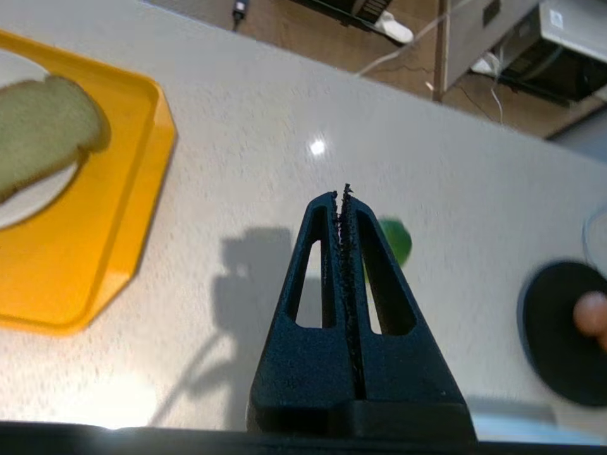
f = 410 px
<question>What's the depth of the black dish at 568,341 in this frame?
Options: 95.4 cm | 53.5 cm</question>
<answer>53.5 cm</answer>
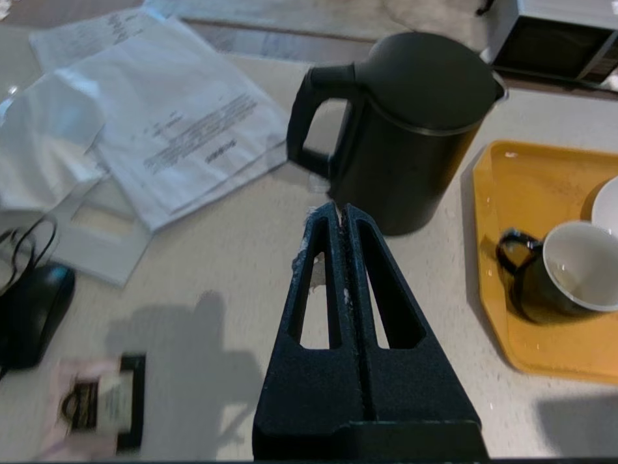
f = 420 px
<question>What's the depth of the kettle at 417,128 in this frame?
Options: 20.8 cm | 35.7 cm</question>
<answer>35.7 cm</answer>
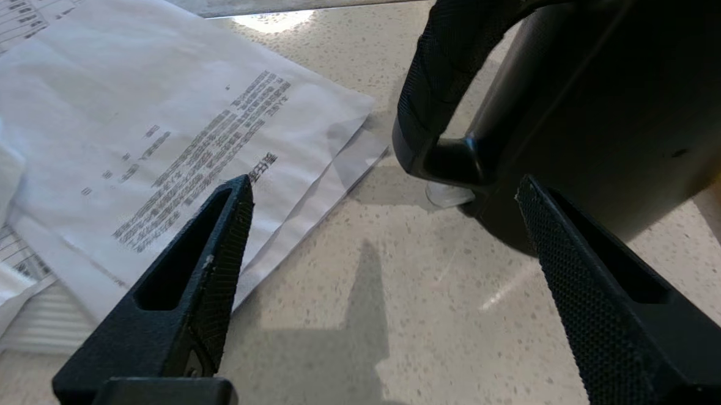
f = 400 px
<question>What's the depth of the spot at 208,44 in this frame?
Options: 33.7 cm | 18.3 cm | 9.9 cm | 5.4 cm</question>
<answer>33.7 cm</answer>
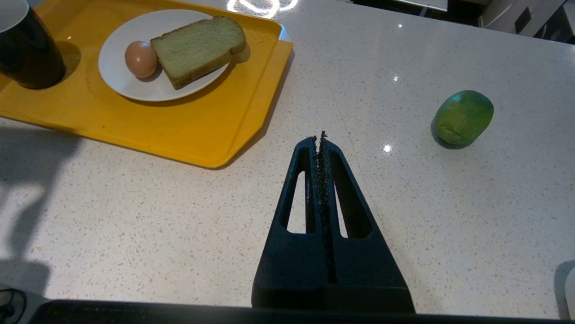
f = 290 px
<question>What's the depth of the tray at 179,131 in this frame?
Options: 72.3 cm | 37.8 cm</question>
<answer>37.8 cm</answer>
